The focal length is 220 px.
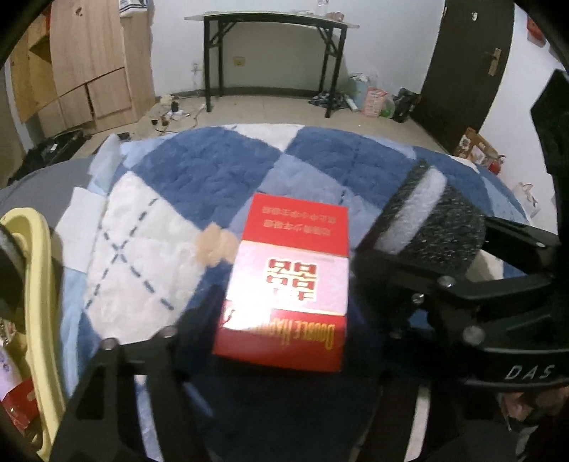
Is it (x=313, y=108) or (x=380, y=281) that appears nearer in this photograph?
(x=380, y=281)

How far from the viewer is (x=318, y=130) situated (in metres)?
0.207

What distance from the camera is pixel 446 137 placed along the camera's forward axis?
4.281 ft

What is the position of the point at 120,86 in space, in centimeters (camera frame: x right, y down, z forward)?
(-107.8, -99.4, 90.9)

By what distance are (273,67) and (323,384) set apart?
1.881 meters

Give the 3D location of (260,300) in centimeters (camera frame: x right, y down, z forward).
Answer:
(-0.9, 2.9, 9.2)

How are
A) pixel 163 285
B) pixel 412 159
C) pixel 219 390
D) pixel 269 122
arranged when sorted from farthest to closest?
pixel 269 122
pixel 412 159
pixel 163 285
pixel 219 390

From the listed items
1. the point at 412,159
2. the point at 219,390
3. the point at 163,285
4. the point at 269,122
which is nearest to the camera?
the point at 219,390

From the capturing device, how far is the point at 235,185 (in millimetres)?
159

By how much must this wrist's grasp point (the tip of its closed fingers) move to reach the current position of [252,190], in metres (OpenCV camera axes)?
(-0.020, -0.067, 0.027)

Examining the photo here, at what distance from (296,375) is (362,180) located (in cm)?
15.4

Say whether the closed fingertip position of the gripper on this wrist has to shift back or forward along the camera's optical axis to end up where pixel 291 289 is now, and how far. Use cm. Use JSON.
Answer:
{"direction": "back", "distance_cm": 3.6}

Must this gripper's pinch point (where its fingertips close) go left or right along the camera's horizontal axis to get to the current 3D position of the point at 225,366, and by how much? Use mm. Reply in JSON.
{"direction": "left", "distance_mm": 25}

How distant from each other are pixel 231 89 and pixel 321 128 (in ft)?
5.521

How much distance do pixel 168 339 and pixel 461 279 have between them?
0.122 metres

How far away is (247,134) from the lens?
197mm

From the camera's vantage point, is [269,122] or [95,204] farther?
[269,122]

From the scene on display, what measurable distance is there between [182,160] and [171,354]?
0.160 meters

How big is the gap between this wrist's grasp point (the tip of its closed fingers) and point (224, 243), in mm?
45

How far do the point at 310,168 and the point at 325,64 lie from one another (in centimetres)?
170.3

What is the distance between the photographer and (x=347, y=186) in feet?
0.549

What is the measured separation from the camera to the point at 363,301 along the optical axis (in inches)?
3.79

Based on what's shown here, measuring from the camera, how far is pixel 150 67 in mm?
1118

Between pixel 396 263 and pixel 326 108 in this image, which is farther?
pixel 326 108

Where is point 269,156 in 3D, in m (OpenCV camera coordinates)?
(-0.010, -0.066, 0.179)

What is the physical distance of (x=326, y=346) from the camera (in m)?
0.082

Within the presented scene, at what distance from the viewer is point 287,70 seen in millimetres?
1385
